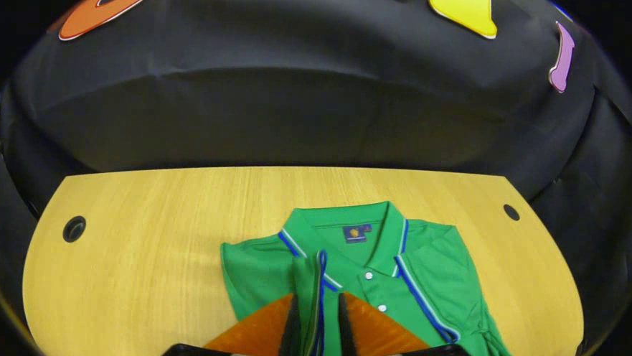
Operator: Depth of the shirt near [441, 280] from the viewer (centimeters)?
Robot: Approximately 21.4 cm.
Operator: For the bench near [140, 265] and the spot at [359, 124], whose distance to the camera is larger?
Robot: The spot at [359, 124], by depth.
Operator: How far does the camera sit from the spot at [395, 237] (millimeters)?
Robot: Approximately 262 mm.
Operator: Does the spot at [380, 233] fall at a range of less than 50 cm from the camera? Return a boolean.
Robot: True
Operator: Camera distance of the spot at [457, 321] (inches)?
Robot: Maybe 6.6 in.
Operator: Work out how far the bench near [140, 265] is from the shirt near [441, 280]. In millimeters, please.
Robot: Estimated: 354 mm.
